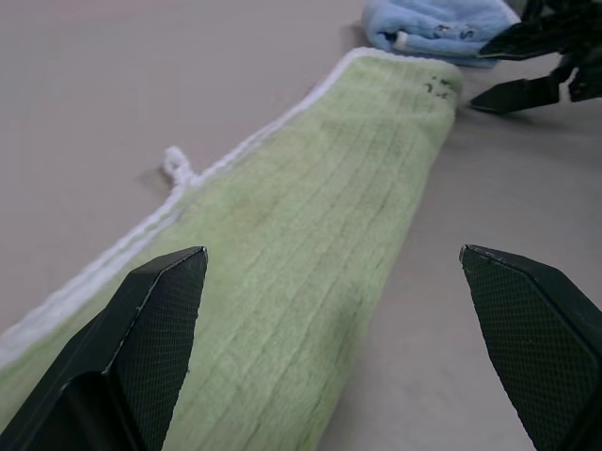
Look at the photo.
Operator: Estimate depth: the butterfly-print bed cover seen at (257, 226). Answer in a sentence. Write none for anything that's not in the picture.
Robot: none
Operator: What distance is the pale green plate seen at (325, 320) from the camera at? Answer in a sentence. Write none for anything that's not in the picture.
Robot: none
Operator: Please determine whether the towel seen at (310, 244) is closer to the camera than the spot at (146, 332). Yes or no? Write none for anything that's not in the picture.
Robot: no
